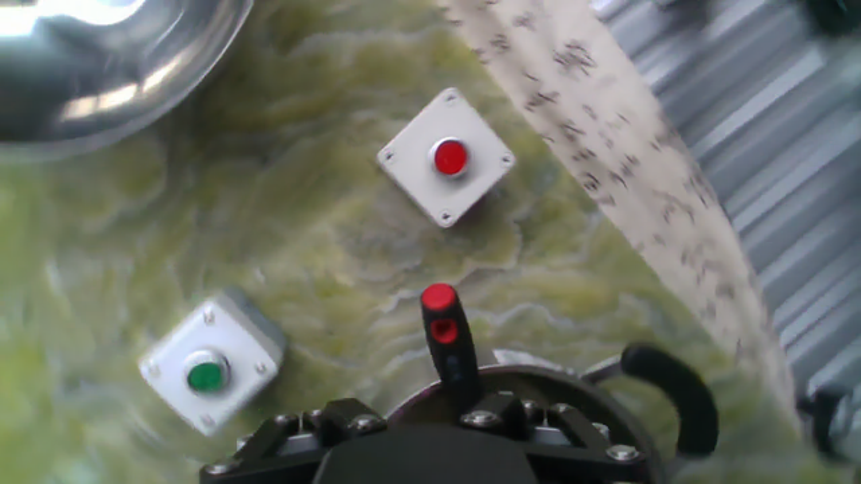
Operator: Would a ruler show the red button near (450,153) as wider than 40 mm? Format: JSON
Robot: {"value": false}
